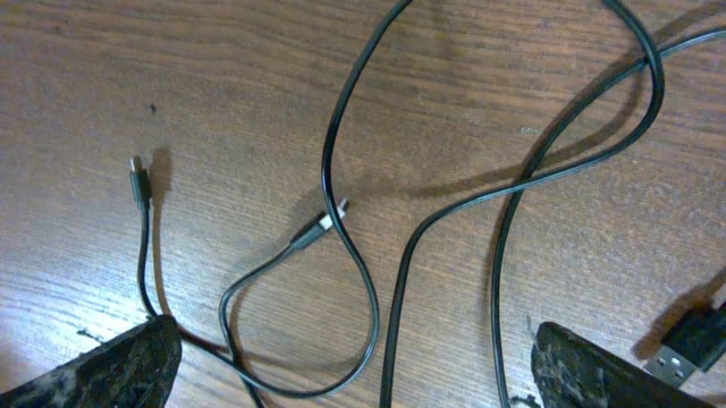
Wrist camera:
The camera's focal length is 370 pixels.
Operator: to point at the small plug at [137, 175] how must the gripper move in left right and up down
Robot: left: 11.5 centimeters; up: 0.6 centimeters
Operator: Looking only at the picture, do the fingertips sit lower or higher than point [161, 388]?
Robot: higher
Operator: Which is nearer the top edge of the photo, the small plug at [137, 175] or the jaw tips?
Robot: the small plug at [137, 175]
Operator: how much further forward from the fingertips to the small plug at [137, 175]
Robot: 10.4 centimeters
